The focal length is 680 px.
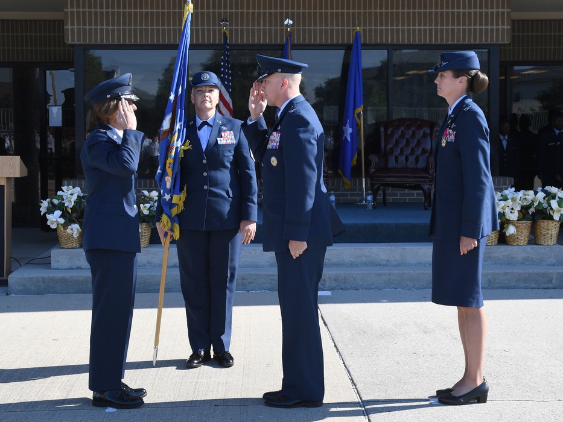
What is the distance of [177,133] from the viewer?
4295mm

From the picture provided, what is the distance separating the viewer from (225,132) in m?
4.46

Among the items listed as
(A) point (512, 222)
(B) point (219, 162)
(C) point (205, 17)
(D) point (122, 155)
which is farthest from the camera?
(C) point (205, 17)

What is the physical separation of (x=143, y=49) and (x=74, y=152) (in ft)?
7.14

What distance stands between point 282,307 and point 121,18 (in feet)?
21.0

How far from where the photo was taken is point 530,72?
11.7m

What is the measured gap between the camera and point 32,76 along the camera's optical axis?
34.2ft

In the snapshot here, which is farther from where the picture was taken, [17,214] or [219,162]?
[17,214]

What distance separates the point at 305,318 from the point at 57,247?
3999 mm

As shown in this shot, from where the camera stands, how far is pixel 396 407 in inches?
144

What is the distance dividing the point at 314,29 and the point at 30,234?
16.2 feet

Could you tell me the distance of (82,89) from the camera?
903 cm

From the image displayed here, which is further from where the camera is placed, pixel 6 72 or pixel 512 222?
pixel 6 72

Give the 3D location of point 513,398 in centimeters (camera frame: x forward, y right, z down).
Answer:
(376, 128, 103)

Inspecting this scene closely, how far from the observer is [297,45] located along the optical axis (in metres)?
9.39

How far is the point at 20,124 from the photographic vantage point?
34.2 feet

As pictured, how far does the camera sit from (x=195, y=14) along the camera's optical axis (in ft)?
29.9

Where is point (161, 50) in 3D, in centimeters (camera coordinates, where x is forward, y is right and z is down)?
(928, -164, -218)

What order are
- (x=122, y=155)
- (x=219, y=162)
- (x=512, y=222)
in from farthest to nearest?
(x=512, y=222) > (x=219, y=162) > (x=122, y=155)

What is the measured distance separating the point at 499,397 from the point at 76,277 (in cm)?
407

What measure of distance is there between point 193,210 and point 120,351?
1.07 metres

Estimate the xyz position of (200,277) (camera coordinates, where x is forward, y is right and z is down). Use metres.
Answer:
(4.44, -0.53, 0.43)

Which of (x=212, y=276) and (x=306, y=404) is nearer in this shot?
(x=306, y=404)
